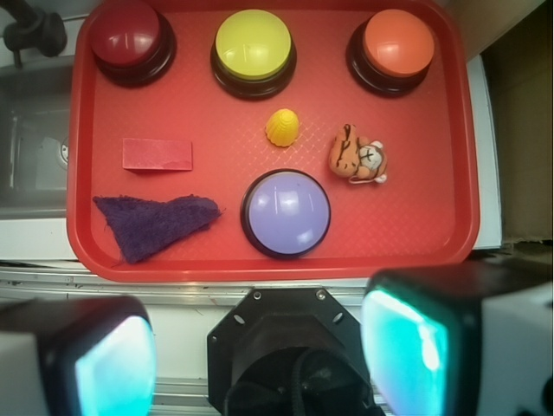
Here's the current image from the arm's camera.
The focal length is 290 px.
If I'm looking through this camera, how far away is the spot at 424,249? Measure in cm. Number only.
28.8

What distance is the block at 157,155 from the camera at? Measure in cm. Number only.
27.2

how far apart the block at 157,155 and the spot at 79,107
Measure in cm. Number only.
9.7

Quick one: depth of the spot at 79,107? Measure in cm. Number only.
27.4

How far off is the spot at 49,217 from whoever took this picture? Measure in cm. Number only.
28.6

What depth does the camera see the spot at 245,304 at? Measure in cm. Number only.
26.3

How much is the distance from the spot at 370,96 to the spot at 49,217? Measure in cm. Number only.
35.7

the camera and the spot at 367,256 less than 10 cm apart?
No

